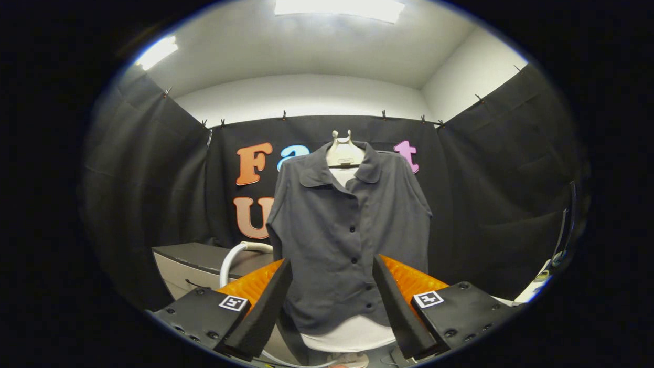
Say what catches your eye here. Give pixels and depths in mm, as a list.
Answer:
- pale dress form (344, 154): 547 mm
- white hose (228, 260): 425 mm
- dark grey button-up shirt (338, 219): 458 mm

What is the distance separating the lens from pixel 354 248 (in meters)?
0.42

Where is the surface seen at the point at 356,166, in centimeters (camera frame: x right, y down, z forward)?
(9.2, -6.4, 52.5)

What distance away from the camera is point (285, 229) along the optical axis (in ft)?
1.42

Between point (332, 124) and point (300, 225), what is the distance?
1090 millimetres

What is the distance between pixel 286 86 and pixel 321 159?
5.365ft

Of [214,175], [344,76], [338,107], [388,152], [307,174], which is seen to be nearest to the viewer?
[307,174]

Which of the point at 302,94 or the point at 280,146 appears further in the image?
the point at 302,94

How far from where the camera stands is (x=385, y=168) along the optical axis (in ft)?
1.68

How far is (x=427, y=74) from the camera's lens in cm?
149.6

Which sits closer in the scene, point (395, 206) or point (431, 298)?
point (431, 298)

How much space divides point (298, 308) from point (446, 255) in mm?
1201

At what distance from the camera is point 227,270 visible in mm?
389

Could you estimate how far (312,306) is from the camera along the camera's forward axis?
35.9 centimetres

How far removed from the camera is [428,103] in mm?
1664

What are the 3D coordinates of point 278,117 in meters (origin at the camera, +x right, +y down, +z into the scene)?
(-0.418, -0.661, 1.340)

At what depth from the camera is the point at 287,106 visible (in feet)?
4.80

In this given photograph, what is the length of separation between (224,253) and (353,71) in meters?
2.34
